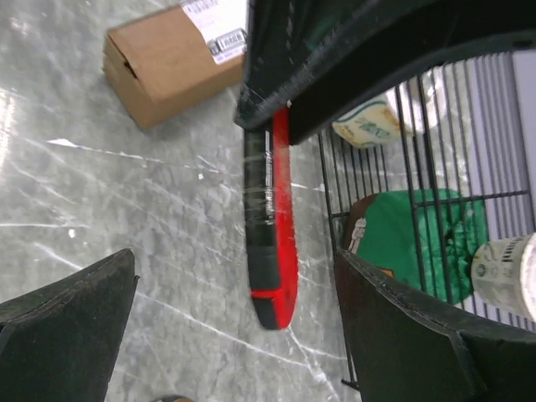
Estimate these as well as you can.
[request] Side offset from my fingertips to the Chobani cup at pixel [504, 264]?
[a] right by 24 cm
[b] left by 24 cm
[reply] [a] right by 24 cm
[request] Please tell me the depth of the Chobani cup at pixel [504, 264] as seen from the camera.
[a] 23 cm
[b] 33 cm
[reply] [b] 33 cm
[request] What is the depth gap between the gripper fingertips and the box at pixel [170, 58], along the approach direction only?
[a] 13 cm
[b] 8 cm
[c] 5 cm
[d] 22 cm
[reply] [d] 22 cm
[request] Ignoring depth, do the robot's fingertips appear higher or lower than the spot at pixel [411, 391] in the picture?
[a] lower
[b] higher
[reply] [b] higher
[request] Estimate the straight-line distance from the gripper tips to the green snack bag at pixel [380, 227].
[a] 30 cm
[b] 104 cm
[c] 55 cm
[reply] [a] 30 cm
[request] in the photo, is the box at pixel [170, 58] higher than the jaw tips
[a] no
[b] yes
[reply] [b] yes
